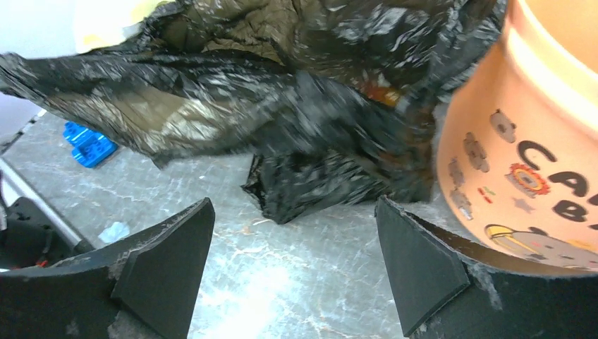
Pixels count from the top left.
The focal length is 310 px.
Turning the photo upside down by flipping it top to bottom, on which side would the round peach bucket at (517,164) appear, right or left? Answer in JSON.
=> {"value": "right"}
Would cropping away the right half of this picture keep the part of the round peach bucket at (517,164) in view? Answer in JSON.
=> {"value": "no"}
